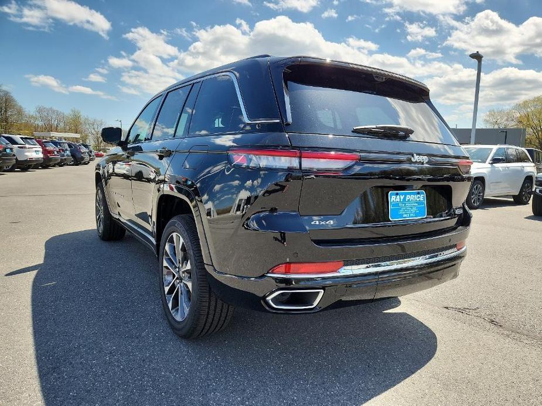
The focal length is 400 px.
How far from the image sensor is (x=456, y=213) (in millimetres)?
2711

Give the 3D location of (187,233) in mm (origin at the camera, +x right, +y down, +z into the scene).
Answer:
(-542, 195, 2582)

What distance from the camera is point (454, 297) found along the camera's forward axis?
366cm

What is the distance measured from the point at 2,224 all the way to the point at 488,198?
45.4ft

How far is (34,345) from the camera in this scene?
8.45ft

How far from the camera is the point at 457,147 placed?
108 inches

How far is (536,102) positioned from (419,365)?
62756 mm

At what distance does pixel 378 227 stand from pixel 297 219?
0.50 metres

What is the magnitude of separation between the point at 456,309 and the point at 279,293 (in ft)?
6.77

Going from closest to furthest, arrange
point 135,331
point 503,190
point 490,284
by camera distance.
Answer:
point 135,331, point 490,284, point 503,190

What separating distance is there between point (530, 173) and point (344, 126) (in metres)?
11.8

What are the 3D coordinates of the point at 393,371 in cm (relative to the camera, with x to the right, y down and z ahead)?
(73, 101, 238)

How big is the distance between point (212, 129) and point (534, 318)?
2.94 meters

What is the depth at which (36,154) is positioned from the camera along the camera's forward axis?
20.3 m

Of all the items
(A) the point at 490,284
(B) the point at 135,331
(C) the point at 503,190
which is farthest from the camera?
(C) the point at 503,190

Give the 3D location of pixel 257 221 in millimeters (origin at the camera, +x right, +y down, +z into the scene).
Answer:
(-68, 94, 2025)

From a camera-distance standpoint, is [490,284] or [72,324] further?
[490,284]

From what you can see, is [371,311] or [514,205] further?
[514,205]

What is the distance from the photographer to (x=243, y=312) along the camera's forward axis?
315 cm

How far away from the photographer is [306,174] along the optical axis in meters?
1.99

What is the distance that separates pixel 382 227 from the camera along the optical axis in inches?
87.6

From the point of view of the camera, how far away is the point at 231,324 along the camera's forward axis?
9.57 ft

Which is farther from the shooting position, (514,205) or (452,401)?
(514,205)
